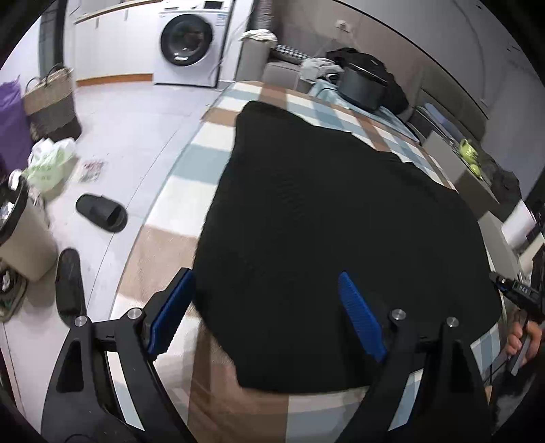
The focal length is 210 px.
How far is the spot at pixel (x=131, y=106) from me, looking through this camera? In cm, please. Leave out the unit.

146.9

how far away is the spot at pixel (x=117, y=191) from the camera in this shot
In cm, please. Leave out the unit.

87.6

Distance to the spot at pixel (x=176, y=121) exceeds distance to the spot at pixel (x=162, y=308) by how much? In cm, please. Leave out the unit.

132.6

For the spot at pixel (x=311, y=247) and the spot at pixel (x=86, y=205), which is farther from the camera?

spot at pixel (x=86, y=205)

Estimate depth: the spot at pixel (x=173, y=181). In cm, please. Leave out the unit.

22.8

